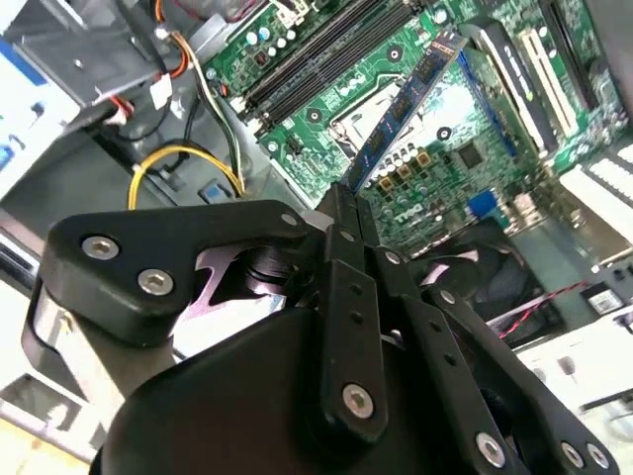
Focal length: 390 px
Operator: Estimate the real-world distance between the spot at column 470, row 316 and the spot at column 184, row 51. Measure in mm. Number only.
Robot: 257
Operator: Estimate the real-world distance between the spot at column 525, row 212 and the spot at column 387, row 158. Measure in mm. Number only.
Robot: 122
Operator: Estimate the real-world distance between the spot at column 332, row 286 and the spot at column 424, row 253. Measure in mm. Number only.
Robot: 245
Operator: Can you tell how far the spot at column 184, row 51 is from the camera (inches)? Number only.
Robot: 10.7
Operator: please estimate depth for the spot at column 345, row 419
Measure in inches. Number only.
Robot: 2.4
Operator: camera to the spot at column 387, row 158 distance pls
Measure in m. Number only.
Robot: 0.329
